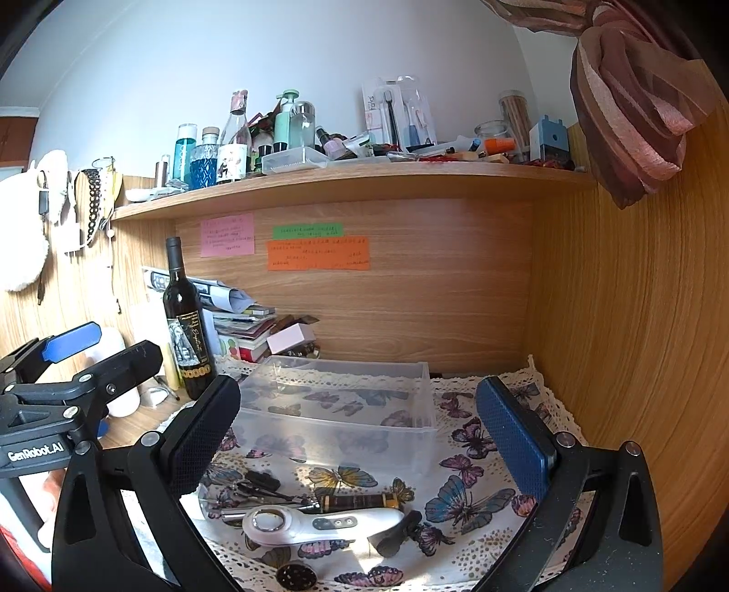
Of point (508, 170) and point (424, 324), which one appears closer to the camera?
point (508, 170)

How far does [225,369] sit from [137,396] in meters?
0.19

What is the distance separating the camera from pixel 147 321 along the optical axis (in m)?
0.43

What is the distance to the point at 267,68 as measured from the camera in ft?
1.49

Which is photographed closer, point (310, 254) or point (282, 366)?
point (282, 366)

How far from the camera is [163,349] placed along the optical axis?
43.6cm

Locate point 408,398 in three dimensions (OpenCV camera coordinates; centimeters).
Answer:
(8.3, 15.9, 44.3)

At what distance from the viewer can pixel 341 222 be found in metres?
0.50

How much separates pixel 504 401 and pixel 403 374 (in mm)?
342

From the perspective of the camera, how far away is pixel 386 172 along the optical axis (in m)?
0.27

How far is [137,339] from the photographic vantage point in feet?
1.41

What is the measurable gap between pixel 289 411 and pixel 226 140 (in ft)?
1.40

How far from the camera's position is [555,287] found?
0.36 meters

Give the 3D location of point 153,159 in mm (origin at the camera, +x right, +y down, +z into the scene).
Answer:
(-569, -398, 548)

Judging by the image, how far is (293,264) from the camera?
54.0 centimetres

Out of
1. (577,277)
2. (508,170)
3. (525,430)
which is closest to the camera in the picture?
(525,430)

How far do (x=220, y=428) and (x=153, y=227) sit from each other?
0.60 m
